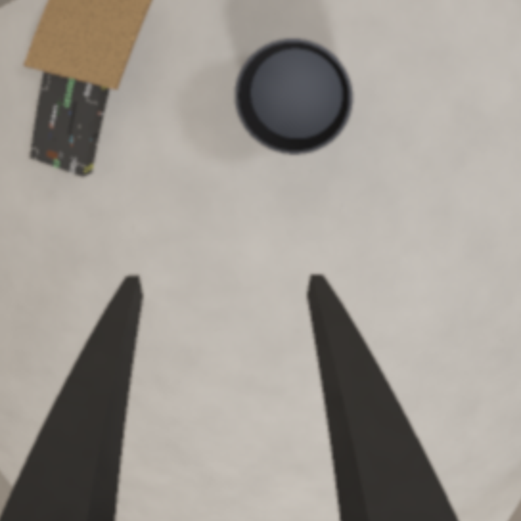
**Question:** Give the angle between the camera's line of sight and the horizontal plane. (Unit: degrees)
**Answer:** 64 degrees

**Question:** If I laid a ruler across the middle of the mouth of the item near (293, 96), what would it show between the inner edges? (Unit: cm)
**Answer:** 7 centimeters

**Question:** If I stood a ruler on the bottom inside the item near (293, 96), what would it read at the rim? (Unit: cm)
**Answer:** 6 centimeters

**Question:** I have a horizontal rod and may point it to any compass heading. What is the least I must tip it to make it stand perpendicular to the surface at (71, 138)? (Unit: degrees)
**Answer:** 90 degrees

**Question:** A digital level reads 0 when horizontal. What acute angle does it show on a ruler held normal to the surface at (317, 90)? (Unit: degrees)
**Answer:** 90 degrees

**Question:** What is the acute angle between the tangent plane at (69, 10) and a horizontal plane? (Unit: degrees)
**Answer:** 14 degrees

